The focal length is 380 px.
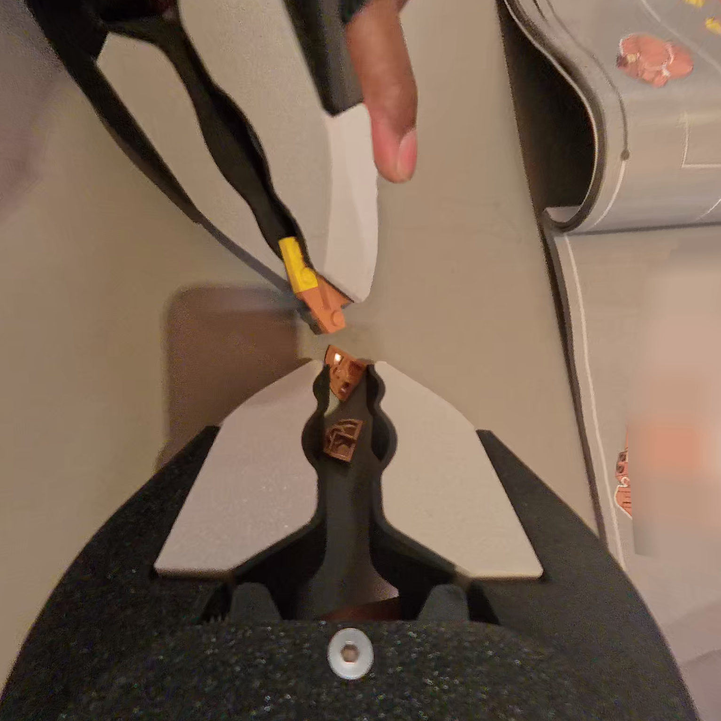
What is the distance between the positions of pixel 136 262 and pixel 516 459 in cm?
14.4

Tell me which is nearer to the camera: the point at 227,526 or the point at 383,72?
the point at 227,526

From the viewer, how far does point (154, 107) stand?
4.31 inches

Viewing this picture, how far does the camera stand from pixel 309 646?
0.047m

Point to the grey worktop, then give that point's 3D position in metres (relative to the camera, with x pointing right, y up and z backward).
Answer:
(21,381), at (-0.117, -0.008, -0.127)

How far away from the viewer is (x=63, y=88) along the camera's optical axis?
0.149 m

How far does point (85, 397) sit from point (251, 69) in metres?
0.114

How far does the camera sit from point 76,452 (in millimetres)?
126

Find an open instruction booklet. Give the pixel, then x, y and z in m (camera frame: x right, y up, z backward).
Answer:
(679,89), at (0.114, 0.096, -0.149)

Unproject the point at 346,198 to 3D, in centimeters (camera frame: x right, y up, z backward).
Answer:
(-0.4, 4.1, -10.3)

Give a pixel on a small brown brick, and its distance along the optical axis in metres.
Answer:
(344,371), 0.146 metres

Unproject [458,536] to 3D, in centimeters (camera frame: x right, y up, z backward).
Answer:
(1.8, -3.3, -6.7)

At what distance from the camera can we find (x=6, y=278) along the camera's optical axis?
5.23 inches

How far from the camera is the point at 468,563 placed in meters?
0.062

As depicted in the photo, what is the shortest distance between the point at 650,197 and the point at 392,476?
150 millimetres

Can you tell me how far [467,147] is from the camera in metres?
0.176

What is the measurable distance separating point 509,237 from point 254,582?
0.541 feet

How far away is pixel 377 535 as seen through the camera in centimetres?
7.1

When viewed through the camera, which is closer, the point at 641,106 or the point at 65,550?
the point at 65,550
